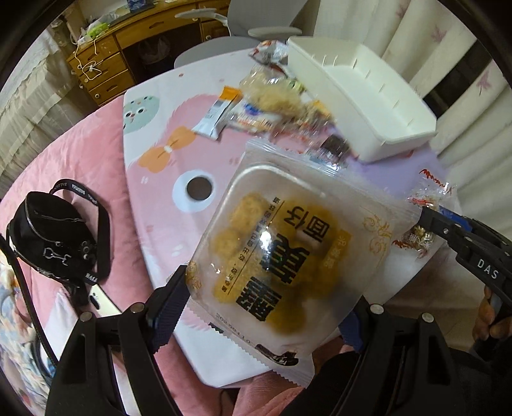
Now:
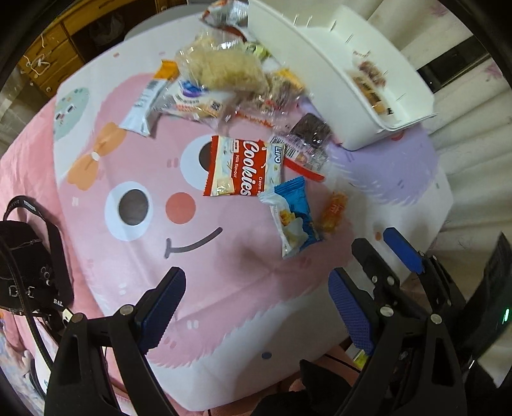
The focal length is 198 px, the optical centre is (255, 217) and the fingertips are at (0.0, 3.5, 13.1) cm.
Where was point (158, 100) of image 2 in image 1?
[225, 115]
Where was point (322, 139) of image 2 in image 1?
[343, 152]
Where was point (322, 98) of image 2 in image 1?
[343, 123]
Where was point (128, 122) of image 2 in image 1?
[199, 128]
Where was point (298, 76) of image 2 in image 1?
[326, 106]
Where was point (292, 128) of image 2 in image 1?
[322, 144]
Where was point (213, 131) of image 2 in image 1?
[265, 141]
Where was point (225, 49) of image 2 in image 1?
[274, 83]
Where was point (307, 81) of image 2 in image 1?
[332, 110]
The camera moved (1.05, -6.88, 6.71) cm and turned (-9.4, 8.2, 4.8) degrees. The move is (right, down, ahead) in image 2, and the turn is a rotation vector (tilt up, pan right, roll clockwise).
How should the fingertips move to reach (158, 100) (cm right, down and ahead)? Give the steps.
Match in image 1: (225, 115)
Lens distortion: too large to triangulate
Depth by eye: about 19.1 cm
Right of the camera: about -11.9 cm
Down from the camera: about -14.4 cm
From the fingertips = (right, down, depth) - fingertips = (-11.9, -14.4, 19.1) - (0.0, 3.5, 13.1) = (-11.9, -17.9, 6.0) cm
Between the fingers? no
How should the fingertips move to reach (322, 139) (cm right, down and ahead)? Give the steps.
Match in image 1: (343, 152)
Lens distortion: too large to triangulate
Depth by eye: about 22.0 cm
Right of the camera: about 8.3 cm
Down from the camera: about -9.6 cm
From the fingertips = (right, down, depth) - fingertips = (8.3, -9.6, 22.0) - (0.0, 3.5, 13.1) = (8.3, -13.1, 8.9) cm
Between the fingers? no
